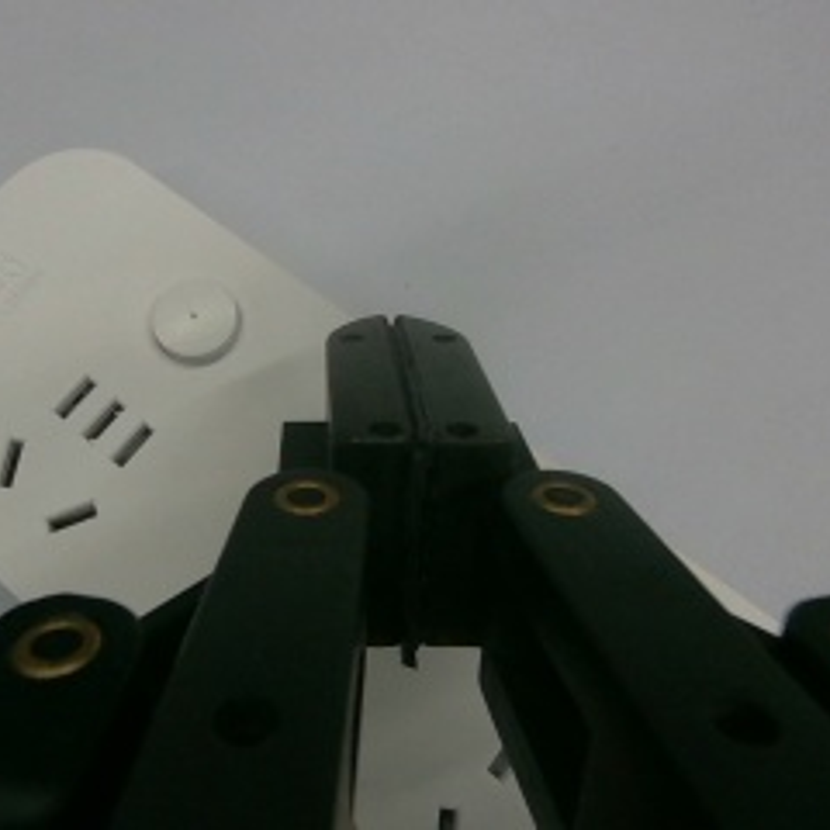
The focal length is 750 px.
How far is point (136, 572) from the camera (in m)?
0.112
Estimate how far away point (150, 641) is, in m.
0.064
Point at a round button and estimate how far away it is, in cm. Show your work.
Position in the image: (195, 309)
Edges: (168, 350), (227, 291)
Size in pixels = √((227 - 168)² + (350 - 291)²) = 83 px
Physical size ≈ 1.4 cm
Depth = focal length × physical size / size in pixels = 750 × 1.4 / 83 = 12.7 cm
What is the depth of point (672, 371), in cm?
15.5
